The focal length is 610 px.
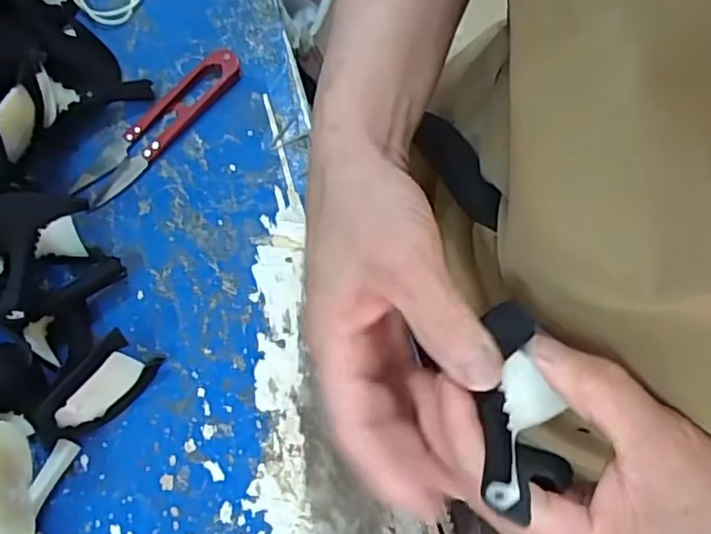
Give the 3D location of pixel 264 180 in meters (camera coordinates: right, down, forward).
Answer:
(-0.050, -0.048, 0.334)

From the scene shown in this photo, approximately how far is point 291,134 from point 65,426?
189 mm

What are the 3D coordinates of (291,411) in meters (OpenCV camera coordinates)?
(-0.032, 0.071, 0.300)

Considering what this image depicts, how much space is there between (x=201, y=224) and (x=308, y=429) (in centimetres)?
12.3

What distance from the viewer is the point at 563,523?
0.198 metres

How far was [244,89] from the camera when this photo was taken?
0.349 m

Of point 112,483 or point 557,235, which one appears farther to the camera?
point 112,483

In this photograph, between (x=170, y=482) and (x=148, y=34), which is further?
(x=148, y=34)

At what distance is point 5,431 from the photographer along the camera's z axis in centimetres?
26.1

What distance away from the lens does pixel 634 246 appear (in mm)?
194

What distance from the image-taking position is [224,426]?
0.299 meters

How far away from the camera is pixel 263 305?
31.6 centimetres

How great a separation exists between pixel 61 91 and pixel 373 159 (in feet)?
0.633

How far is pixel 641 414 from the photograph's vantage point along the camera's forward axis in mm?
206

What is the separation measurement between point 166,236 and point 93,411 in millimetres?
96

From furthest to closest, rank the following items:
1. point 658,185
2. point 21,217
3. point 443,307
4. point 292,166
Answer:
point 292,166 → point 21,217 → point 443,307 → point 658,185

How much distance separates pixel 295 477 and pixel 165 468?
0.064m

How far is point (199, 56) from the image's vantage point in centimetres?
35.7

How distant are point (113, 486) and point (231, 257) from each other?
12.7cm

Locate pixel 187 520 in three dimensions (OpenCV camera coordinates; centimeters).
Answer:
(-8.0, 12.1, 28.8)

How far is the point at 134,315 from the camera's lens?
0.316 m

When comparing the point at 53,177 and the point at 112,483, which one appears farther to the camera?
the point at 53,177

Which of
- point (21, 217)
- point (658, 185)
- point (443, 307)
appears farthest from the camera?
point (21, 217)
